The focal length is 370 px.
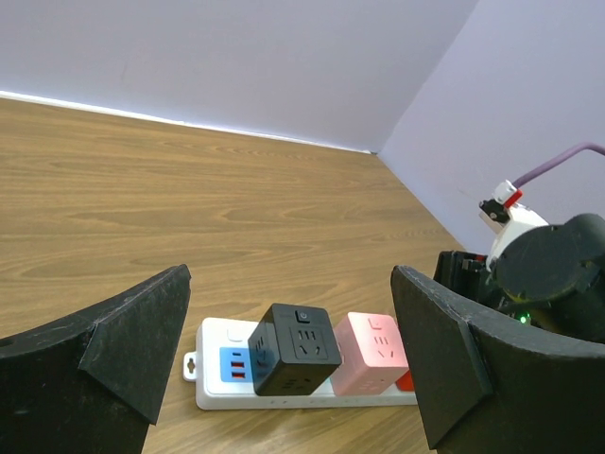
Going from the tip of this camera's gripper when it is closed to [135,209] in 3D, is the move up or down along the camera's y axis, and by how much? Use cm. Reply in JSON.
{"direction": "up", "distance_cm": 4.5}

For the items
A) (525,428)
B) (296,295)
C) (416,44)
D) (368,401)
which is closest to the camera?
(525,428)

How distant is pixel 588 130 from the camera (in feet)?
2.212

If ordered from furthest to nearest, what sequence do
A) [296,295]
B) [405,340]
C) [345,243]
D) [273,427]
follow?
[345,243] → [296,295] → [273,427] → [405,340]

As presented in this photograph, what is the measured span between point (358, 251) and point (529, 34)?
57.7 centimetres

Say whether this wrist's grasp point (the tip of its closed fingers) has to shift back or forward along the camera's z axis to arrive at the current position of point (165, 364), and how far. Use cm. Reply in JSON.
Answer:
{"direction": "back", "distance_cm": 2.4}

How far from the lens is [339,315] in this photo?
0.488 m

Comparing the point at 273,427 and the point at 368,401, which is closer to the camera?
the point at 273,427

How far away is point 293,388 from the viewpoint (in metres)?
0.327

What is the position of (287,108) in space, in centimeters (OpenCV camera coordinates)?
(-3.6, -26.0, 77.6)

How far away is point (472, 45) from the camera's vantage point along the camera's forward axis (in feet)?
2.713

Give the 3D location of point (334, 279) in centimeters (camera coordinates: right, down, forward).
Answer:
(4.2, 6.8, 53.8)

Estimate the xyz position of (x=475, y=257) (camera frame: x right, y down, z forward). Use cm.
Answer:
(15.9, 2.4, 34.2)

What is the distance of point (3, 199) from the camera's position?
0.383 metres

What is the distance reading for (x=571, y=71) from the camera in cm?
69.0

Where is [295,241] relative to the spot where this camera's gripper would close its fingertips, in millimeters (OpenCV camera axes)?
(-9, -2, 411)

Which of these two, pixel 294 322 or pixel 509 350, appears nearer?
pixel 509 350

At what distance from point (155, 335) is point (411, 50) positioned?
0.880 metres

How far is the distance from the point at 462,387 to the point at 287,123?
30.42 inches

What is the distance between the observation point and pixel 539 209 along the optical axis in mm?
742

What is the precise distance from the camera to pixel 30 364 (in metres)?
0.064

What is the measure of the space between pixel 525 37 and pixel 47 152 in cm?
87.6

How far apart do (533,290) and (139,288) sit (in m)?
0.228

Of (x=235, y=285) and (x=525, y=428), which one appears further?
(x=235, y=285)

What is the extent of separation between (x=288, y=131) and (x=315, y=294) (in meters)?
0.450

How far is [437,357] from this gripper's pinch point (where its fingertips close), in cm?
6.6

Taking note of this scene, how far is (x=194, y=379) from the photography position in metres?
0.329
